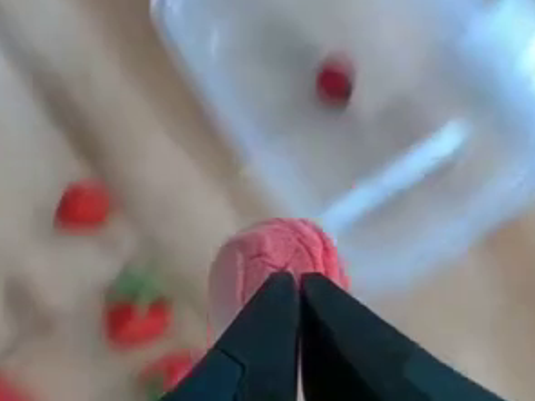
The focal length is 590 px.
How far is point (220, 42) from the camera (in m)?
0.309
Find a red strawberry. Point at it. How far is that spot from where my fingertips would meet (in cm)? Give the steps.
Where the fingertips would meet: pixel (302, 298), depth ≈ 10.9 cm
Red strawberry: pixel (84, 204), depth ≈ 28.4 cm
Ahead = object depth - fingertip depth = 28.4 - 10.9 = 17.5 cm
Right of the fingertips ≈ -8.8 cm
Down from the fingertips ≈ -1.6 cm
Total distance = √(ahead² + right² + down²) = √(17.5² + (-8.8)² + (-1.6)²) = 19.7 cm
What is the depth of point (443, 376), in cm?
6.7
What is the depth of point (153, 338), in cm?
28.6
